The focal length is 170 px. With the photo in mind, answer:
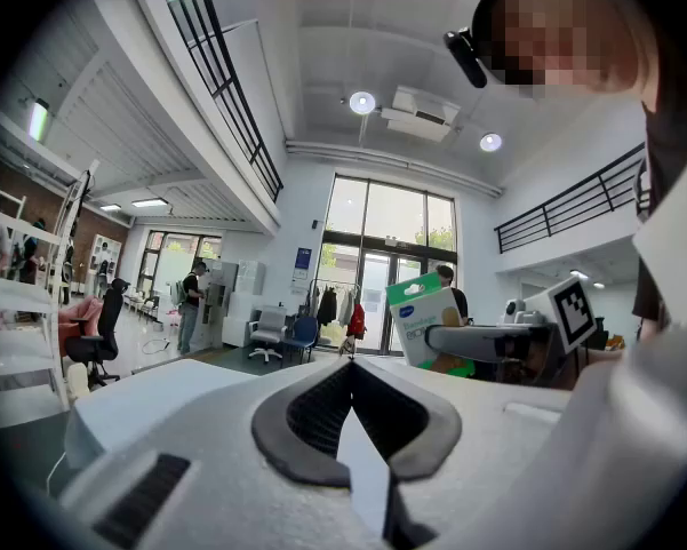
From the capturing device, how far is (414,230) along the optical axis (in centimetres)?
420.9

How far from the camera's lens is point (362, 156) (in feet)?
12.608

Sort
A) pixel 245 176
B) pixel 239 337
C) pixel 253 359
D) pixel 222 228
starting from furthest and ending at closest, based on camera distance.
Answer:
pixel 222 228 → pixel 239 337 → pixel 253 359 → pixel 245 176

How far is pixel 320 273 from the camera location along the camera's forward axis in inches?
153.02

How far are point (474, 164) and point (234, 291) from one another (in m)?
7.279

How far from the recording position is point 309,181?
159.48 inches

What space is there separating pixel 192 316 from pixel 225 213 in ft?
7.438

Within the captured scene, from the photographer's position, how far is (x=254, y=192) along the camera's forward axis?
2.483 metres

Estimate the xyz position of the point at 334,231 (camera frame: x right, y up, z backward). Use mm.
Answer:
(-222, 1042, -4061)

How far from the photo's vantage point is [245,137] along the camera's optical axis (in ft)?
7.049

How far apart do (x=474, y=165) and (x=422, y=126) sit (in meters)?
2.364

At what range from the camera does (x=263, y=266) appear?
3544 mm

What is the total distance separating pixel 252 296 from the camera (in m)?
3.101

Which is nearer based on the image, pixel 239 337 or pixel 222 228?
pixel 239 337

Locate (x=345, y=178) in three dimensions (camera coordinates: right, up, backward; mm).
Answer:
(49, 2633, -4372)

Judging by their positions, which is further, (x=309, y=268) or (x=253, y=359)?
(x=309, y=268)

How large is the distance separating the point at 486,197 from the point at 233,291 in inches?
288.28

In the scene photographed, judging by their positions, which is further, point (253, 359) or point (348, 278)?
point (348, 278)

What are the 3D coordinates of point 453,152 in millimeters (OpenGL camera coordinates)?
(3135, 3551, -3830)

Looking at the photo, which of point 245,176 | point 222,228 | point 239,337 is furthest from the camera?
point 222,228

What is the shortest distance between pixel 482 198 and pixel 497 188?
562 millimetres

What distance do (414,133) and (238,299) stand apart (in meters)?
5.489

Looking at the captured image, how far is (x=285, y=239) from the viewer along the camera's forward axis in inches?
147.73
